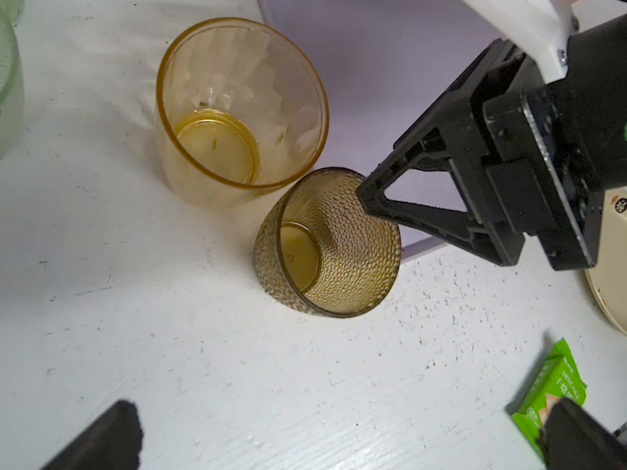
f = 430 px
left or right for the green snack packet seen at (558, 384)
Right.
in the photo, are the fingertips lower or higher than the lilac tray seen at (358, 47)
Lower.
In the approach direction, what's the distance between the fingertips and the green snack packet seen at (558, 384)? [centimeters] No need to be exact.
Approximately 18 cm.
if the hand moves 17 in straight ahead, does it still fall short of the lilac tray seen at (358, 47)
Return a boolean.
False
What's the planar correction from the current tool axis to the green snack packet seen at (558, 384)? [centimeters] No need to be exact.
18 cm right; 21 cm down.
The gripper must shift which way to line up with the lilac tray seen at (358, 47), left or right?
Right.
